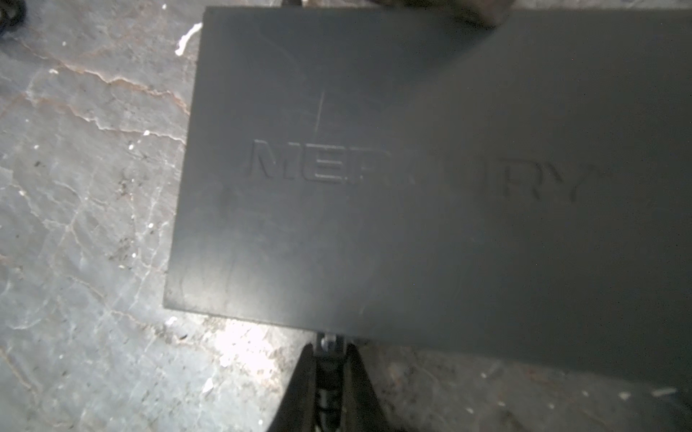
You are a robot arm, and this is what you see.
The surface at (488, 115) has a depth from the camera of 3.4 in.
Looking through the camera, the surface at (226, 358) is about 4.1 in away.
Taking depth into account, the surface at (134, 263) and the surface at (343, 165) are 4.1 in apart.
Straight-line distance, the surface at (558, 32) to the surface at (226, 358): 6.8 in.
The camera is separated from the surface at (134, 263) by 4.4 in.
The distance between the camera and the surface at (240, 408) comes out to 4.0 in.
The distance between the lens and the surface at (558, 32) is 3.4 in.
